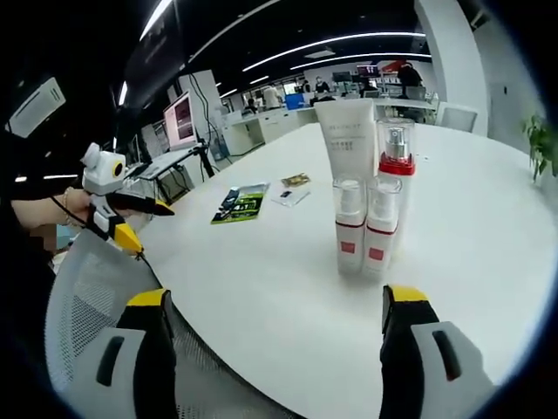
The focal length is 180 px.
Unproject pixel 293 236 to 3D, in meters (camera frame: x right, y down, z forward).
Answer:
(0.027, 0.044, 0.294)

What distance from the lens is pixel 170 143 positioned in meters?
0.83

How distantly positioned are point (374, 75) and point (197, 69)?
4.48 metres

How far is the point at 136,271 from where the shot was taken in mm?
279

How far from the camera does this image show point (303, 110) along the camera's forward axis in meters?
2.36

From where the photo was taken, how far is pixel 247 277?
248mm

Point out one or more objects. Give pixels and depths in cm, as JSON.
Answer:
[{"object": "tall white tube", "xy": [344, 139], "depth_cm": 16.6}, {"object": "red-collared pump bottle", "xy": [395, 170], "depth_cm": 14.3}, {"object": "green packet", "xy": [241, 204], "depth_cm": 42.4}]

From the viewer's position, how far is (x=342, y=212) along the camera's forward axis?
16.1cm

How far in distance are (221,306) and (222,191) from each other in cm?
37.6

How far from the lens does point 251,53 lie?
3.35 meters

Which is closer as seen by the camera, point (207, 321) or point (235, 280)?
point (207, 321)

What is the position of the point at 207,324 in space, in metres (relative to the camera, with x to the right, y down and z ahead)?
(-0.089, 0.147, 0.193)

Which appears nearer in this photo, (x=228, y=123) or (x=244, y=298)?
(x=244, y=298)

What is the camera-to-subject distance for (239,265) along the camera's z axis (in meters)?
0.27

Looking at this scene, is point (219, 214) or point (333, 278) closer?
point (333, 278)

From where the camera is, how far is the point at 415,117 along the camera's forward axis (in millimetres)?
2342

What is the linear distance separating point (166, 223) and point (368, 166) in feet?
1.71

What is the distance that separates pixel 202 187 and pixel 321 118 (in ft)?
1.80
